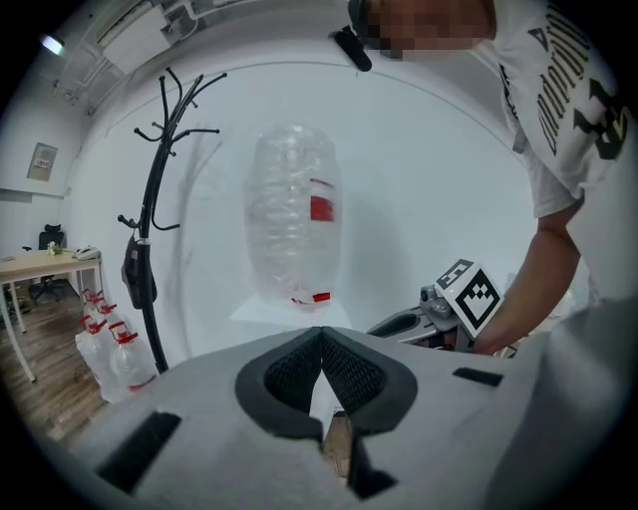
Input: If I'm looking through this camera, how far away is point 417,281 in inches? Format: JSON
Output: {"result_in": 24.6}
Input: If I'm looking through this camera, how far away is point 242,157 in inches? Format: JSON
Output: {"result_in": 22.6}
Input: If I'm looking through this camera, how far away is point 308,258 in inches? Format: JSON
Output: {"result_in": 14.1}
